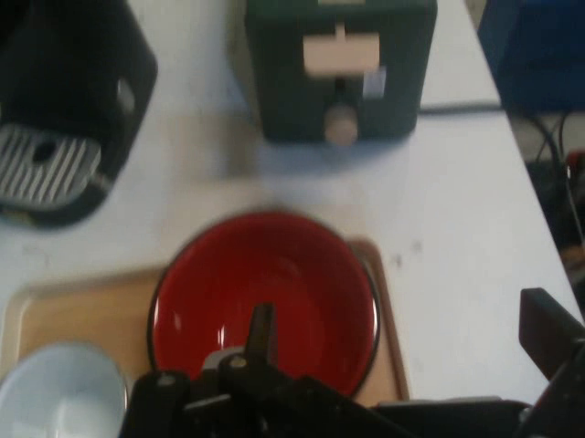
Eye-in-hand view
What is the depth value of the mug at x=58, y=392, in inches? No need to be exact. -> 16
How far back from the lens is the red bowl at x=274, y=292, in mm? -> 425
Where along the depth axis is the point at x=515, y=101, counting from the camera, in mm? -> 1126
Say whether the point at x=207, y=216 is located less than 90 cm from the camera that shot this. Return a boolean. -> True
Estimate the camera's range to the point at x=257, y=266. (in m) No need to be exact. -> 0.42
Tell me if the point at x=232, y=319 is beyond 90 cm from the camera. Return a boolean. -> False
